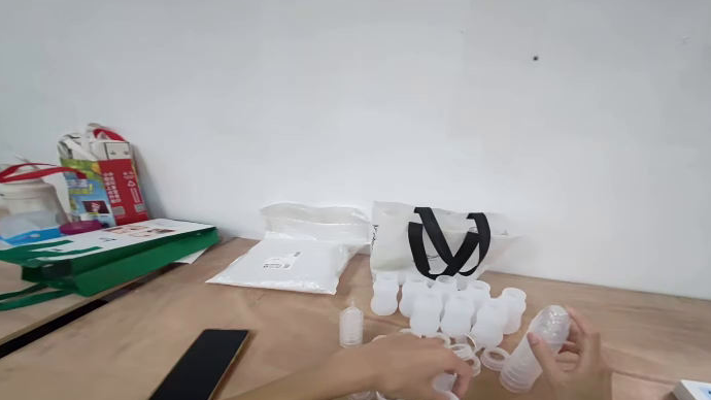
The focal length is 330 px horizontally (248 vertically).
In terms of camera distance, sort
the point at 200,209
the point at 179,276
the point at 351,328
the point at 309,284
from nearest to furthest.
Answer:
the point at 351,328
the point at 309,284
the point at 179,276
the point at 200,209

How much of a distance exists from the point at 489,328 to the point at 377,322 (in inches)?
7.74

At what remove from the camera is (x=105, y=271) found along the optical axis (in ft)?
2.292

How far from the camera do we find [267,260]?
0.757 meters

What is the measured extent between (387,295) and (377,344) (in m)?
0.290

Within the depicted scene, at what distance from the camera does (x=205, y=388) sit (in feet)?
1.435

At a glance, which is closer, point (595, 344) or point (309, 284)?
point (595, 344)

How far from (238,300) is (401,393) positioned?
1.514 feet

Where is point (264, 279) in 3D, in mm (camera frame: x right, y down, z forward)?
(-188, 221, 691)

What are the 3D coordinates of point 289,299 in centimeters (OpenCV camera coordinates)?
(-12.9, 26.3, 65.0)

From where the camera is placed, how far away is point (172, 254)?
82.0cm

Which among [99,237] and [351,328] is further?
[99,237]

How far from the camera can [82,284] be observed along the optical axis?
66.7 centimetres

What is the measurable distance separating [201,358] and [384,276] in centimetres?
32.6

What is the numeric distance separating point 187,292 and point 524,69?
872mm

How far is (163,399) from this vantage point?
42.8 cm

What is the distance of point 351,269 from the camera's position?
77.5cm

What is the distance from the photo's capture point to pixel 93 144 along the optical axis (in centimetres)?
88.9

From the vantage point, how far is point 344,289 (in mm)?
689

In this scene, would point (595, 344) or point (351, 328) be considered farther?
point (351, 328)

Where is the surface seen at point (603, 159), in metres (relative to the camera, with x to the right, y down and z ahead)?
(0.485, -0.104, 0.608)

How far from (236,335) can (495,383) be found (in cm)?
41.7

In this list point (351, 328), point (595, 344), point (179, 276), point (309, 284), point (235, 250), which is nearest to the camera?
point (595, 344)
